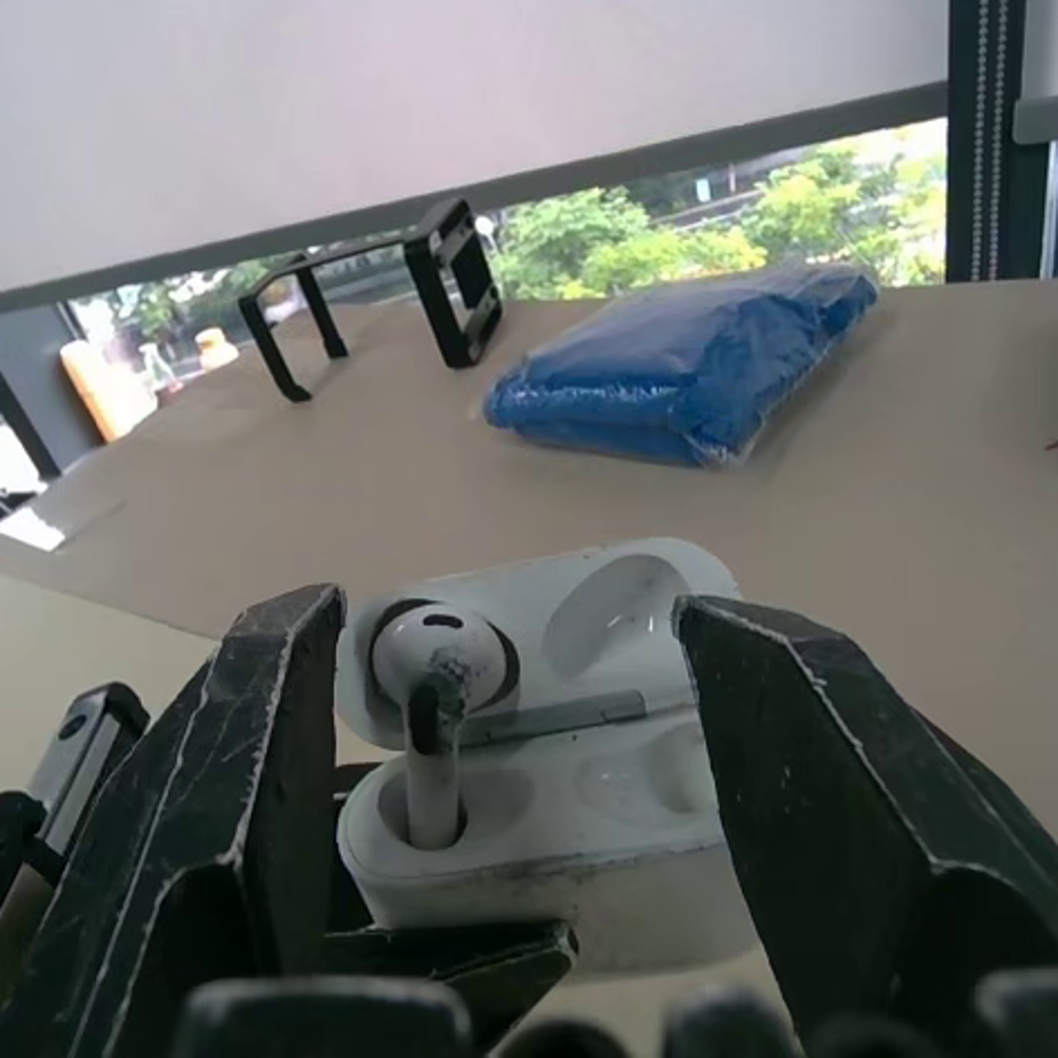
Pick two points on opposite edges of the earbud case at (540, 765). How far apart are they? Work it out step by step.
Real size ≈ 4.2 cm
Edge pixels: (532, 561), (546, 918)
Apparent size = √((546 − 532)² + (918 − 561)²) = 357 px
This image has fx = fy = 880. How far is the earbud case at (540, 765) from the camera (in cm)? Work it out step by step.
Distance = focal length × real size ÷ apparent size = 880 × 4.2 ÷ 357 = 10.4 cm
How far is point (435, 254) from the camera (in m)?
0.545
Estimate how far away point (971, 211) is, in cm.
62.6
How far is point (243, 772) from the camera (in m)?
0.064
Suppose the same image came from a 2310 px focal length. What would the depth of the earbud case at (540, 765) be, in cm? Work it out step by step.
Distance = focal length × real size ÷ apparent size = 2310 × 4.2 ÷ 357 = 27.2 cm
